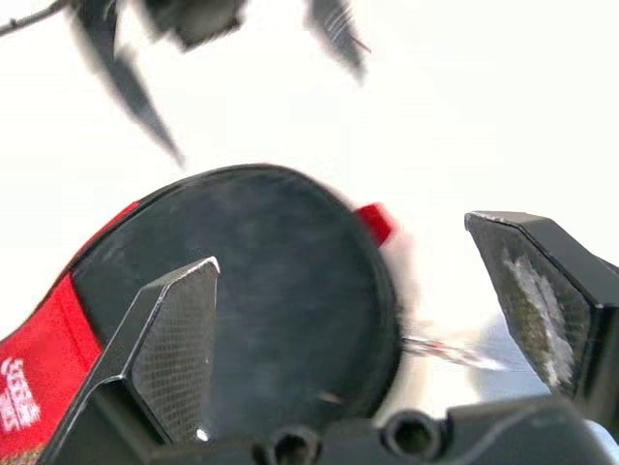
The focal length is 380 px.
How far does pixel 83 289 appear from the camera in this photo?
8.19 inches

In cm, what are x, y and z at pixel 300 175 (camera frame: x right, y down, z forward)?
(-0.3, -3.6, 24.3)

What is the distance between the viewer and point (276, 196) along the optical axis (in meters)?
0.231

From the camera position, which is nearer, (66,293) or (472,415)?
(472,415)

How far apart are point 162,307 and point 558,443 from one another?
0.064m

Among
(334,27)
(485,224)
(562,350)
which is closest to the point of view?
(562,350)

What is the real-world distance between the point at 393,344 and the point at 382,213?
8.3 cm

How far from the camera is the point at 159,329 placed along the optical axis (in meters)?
0.070

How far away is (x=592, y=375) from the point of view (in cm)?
6.1

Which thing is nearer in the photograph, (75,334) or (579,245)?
(579,245)

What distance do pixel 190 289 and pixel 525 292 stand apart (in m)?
0.072

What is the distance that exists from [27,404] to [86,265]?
74mm

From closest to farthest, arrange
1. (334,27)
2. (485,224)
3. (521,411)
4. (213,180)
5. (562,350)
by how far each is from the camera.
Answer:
(521,411) → (562,350) → (485,224) → (334,27) → (213,180)

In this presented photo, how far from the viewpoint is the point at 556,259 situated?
6.7 cm

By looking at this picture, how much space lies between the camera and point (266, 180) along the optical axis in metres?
0.236

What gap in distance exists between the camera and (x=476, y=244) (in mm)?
98

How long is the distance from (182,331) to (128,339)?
0.044 feet

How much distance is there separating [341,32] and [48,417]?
0.231 meters

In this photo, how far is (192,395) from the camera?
7.7 cm

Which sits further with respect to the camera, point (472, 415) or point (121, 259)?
point (121, 259)

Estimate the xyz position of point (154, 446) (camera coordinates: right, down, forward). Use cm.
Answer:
(-2.5, 3.6, 6.4)

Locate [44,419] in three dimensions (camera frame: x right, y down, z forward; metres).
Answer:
(-0.128, 0.092, 0.185)

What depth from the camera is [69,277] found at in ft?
0.688
